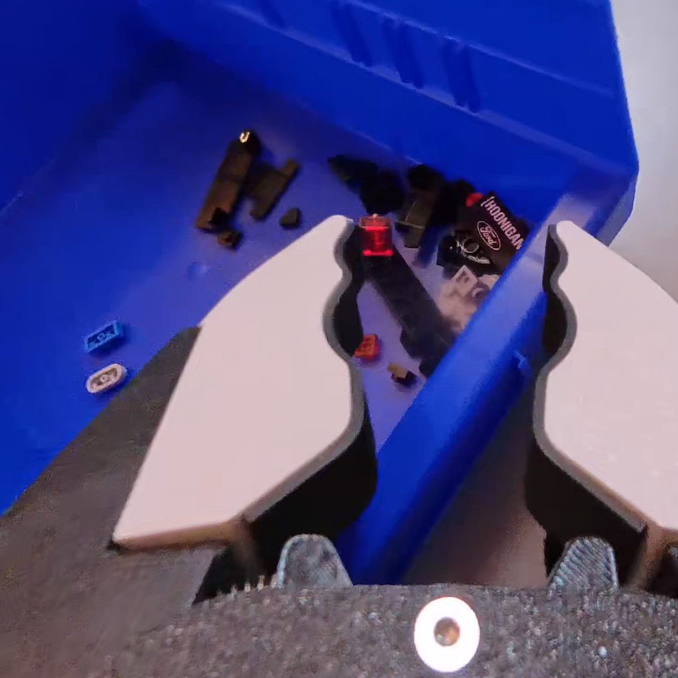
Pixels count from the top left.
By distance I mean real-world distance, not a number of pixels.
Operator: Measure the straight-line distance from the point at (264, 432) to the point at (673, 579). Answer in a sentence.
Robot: Measured in 3D, the distance from the point at (264, 432) to the point at (673, 579) is 2.1 in.
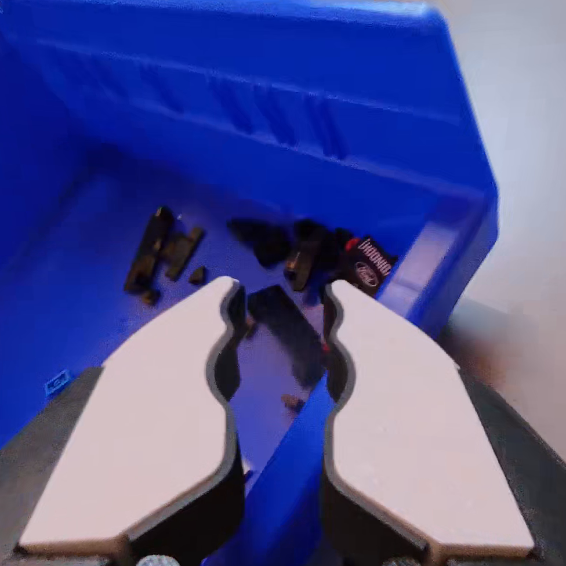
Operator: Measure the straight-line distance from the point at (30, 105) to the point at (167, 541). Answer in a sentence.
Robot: Measured in 3D, the distance from the point at (30, 105) to the point at (167, 541) is 12.2 in.
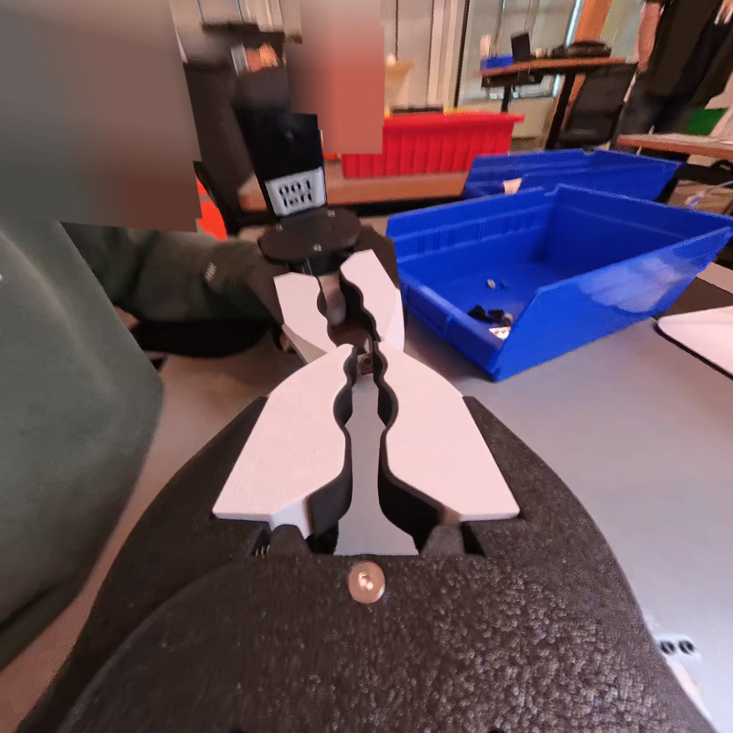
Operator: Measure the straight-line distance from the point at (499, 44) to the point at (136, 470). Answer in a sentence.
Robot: Measured in 3D, the distance from the point at (499, 44) to the point at (136, 470) is 285.8 in.
